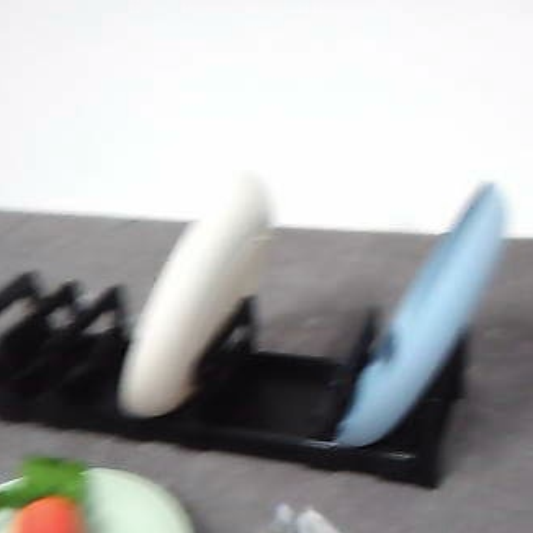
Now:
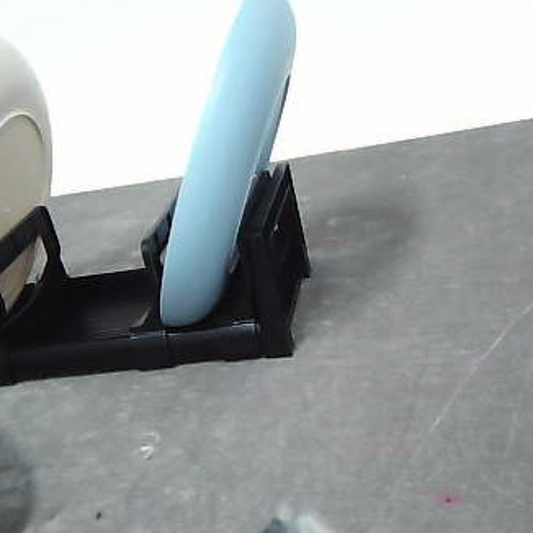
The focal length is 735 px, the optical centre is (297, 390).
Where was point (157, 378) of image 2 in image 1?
[322, 480]
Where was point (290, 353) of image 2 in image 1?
[435, 486]
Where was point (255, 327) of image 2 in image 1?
[412, 457]
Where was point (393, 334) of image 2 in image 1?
[528, 491]
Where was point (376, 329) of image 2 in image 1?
[515, 481]
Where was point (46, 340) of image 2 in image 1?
[234, 420]
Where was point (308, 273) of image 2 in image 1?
[460, 396]
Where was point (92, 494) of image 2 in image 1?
out of view
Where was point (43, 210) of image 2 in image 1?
[248, 299]
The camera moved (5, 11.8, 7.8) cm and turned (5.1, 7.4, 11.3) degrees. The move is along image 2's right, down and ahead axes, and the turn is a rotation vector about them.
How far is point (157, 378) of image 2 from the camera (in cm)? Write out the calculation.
Same point in image 1: (322, 480)
Lens distortion: small
Corrected for the turn = (322, 480) rotated by (-5.1, -7.4, -11.3) degrees = (251, 550)
Parallax in y = 550 - 378 = 172 px
Pixels from centre = 550 - 390 = 160 px
Depth = (focal length * move down - pixels from centre * move ahead) / parallax = (735 * 11.8 - 160 * 7.8) / 172 = (8673 - 1248) / 172 = 7425 / 172 = 43.2 cm
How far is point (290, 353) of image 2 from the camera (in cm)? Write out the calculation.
Same point in image 1: (435, 486)
Lens distortion: small
Corrected for the turn = (435, 486) rotated by (-5.1, -7.4, -11.3) degrees = (363, 531)
Parallax in y = 531 - 353 = 178 px
Pixels from centre = 531 - 390 = 141 px
Depth = (focal length * move down - pixels from centre * move ahead) / parallax = (735 * 11.8 - 141 * 7.8) / 178 = (8673 - 1099.8) / 178 = 7573.2 / 178 = 42.5 cm
